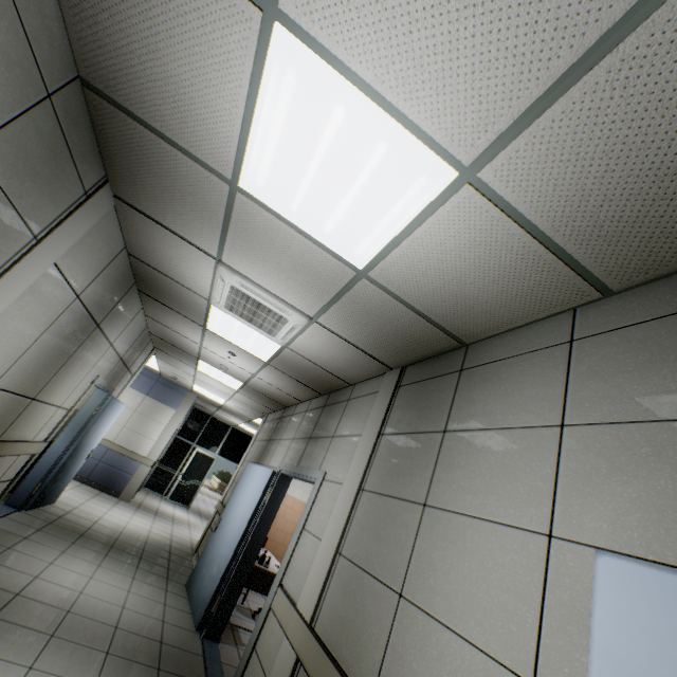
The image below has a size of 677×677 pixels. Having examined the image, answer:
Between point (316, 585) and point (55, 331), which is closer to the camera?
point (316, 585)

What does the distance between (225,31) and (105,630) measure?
5044mm

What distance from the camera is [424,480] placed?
221cm

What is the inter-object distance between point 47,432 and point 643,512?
19.8 feet

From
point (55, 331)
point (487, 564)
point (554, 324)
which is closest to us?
point (487, 564)

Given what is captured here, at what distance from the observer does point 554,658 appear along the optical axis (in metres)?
1.16

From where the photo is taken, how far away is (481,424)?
6.69 feet

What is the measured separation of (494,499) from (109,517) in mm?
8273

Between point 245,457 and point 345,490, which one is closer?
point 345,490

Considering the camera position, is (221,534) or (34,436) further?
(221,534)

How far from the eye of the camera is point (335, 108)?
4.89ft

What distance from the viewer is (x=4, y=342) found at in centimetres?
268

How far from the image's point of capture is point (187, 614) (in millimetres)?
4570

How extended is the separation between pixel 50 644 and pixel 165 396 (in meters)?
7.85

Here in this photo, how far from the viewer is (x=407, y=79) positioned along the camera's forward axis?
129 cm

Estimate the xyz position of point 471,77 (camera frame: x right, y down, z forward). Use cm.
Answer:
(47, -93, 121)

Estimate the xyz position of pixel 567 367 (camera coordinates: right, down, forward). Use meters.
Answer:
(1.18, 0.15, 1.74)

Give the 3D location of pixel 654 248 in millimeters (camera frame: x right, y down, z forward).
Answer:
(1347, -386, 1444)

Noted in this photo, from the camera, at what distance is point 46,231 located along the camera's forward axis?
2.39 m

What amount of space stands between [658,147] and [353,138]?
1.14m

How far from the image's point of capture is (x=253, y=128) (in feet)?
5.72

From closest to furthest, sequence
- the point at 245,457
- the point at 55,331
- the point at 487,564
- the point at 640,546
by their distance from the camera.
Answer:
the point at 640,546, the point at 487,564, the point at 55,331, the point at 245,457

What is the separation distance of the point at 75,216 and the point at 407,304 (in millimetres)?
2572
